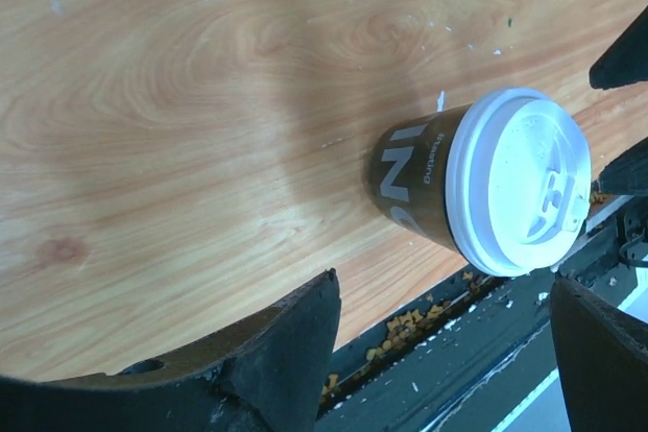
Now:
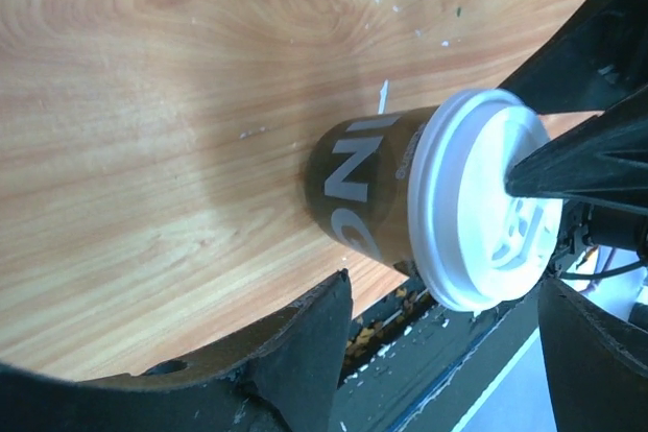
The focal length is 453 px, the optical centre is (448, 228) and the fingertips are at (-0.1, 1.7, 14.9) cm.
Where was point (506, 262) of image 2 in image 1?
[542, 234]
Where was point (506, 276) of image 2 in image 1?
[541, 246]
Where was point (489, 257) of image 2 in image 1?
[525, 233]
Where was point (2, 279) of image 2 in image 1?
[163, 255]
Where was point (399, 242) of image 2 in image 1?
[445, 230]
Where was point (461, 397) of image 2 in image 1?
[527, 373]
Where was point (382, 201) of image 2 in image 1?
[421, 199]
